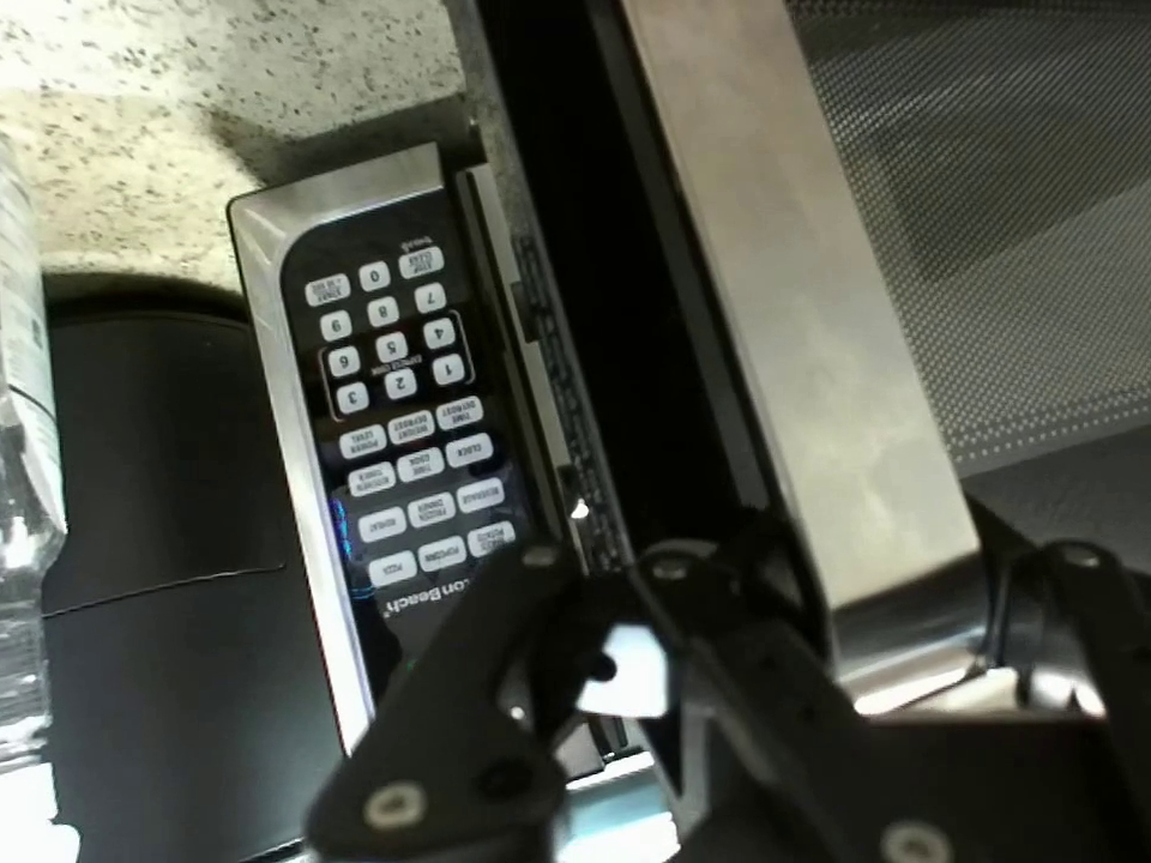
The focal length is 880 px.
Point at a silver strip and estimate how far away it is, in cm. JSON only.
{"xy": [833, 385], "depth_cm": 15.1}
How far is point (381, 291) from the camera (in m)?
0.339
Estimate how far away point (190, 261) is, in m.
0.437
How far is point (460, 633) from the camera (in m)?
0.107
